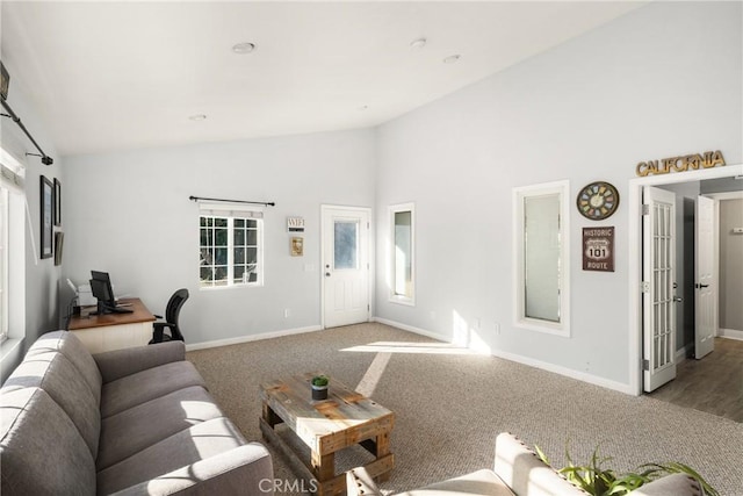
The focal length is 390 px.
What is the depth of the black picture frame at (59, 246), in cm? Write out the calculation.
Edges: (59, 231), (58, 265)
True size ≈ 35.0 cm
Size in pixels = √((59 − 58)² + (265 − 231)²) = 34 px
Distance = focal length × true size ÷ size in pixels = 390 × 35.0 ÷ 34 = 401.5 cm
